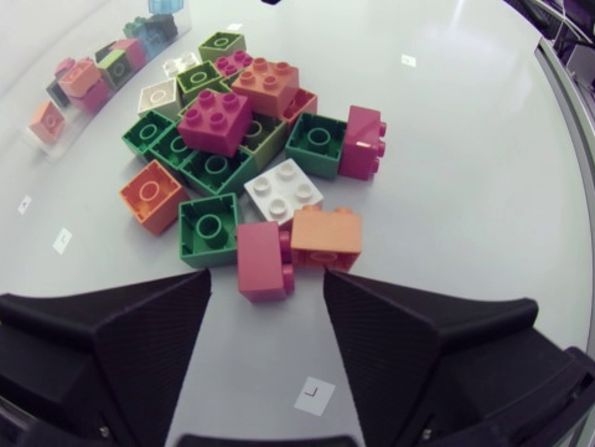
Prompt: what is distance between point [402, 230] and point [72, 184]
a) 2.6 cm
b) 5.5 cm
c) 11.7 cm
d) 24.9 cm
Response: d

Prompt: What is the distance between the camera and point [114, 167]?
a) 9.9 cm
b) 18.0 cm
Response: b

Prompt: Need depth of point [148, 90] from the camera.
a) 18.4 cm
b) 10.2 cm
Response: a

Prompt: Depth order question: does point [72, 184] come after point [415, 72] going away from the camera?
a) No
b) Yes
Response: a

Prompt: the camera and point [402, 230] more than 30 cm apart?
a) Yes
b) No
Response: b

